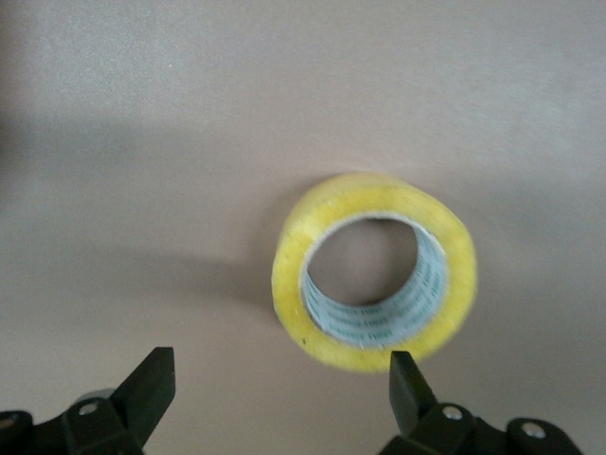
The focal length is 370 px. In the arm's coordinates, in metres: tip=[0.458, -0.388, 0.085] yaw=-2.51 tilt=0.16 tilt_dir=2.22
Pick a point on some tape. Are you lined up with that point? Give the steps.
Tape: pixel (354, 338)
Going straight down, the gripper lands at: (287, 325)
Offset right in the image ≈ 0.039 m
Offset up in the image ≈ -0.013 m
Image right, in the arm's axes = (cos(yaw), sin(yaw)) = (cos(-2.51), sin(-2.51)) = (-0.807, -0.590)
Image up, in the arm's axes = (-sin(yaw), cos(yaw)) = (0.590, -0.807)
Move = offset right · image right + offset up · image up = 0.039 · (-0.807, -0.590) + (-0.013) · (0.590, -0.807) = (-0.039, -0.013) m
Goal = tip + move = (0.458, -0.388) + (-0.039, -0.013) = (0.419, -0.401) m
Length of the move = √((-0.039)² + (-0.013)²) = 0.041 m
Lined up (within 0.02 m)? 0.041 ≥ 0.02, so no
